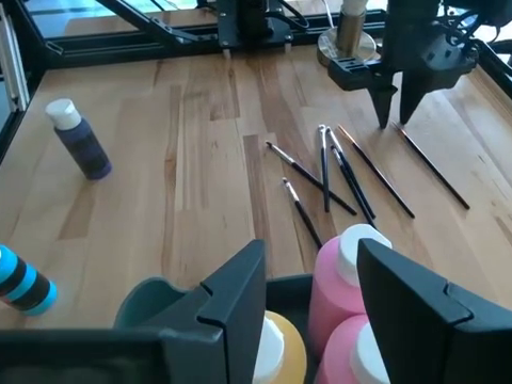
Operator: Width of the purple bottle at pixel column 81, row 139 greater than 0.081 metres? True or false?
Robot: false
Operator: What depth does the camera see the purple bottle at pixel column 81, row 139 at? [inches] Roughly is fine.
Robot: Somewhere near 15 inches.
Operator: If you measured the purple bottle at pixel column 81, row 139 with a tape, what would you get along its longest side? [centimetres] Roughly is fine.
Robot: It comes to about 10 centimetres.
